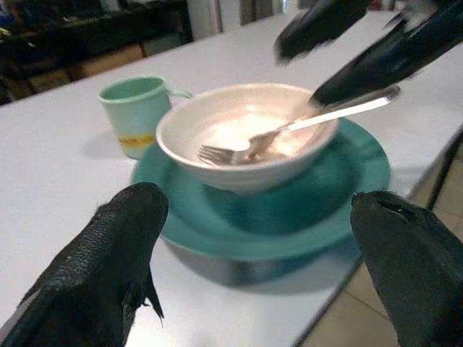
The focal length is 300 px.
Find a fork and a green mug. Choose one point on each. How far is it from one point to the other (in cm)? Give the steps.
Fork: at (289, 129), depth ≈ 23.4 cm
Green mug: at (137, 111), depth ≈ 31.8 cm
Gap in the image plane ≈ 15.1 cm
Depth gap = 31.8 − 23.4 = 8.4 cm
Total distance = √(gap in the image plane² + depth gap²) = √(15.1² + 8.4²) = 17.3 cm
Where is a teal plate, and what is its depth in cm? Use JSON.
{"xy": [340, 196], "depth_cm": 24.8}
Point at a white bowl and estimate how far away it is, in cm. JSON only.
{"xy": [245, 134], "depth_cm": 30.0}
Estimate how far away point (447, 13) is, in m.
0.118
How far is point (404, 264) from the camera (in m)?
0.073
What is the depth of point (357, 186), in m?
0.244
